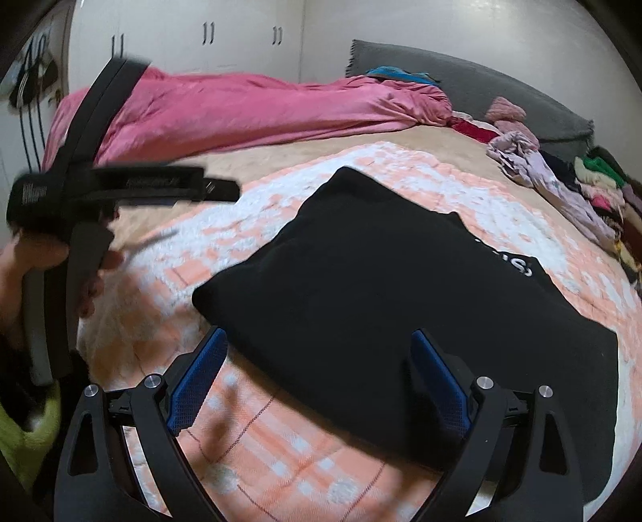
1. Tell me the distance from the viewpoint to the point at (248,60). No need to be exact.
About 166 cm from the camera.
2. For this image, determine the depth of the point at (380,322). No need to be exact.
Approximately 15 cm.
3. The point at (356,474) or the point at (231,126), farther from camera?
The point at (231,126) is further.
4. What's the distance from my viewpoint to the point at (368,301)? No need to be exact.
Looks like 16 cm.
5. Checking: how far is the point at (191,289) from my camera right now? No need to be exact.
The point at (191,289) sits about 19 cm away.
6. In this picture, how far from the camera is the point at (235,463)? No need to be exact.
Its depth is about 10 cm.
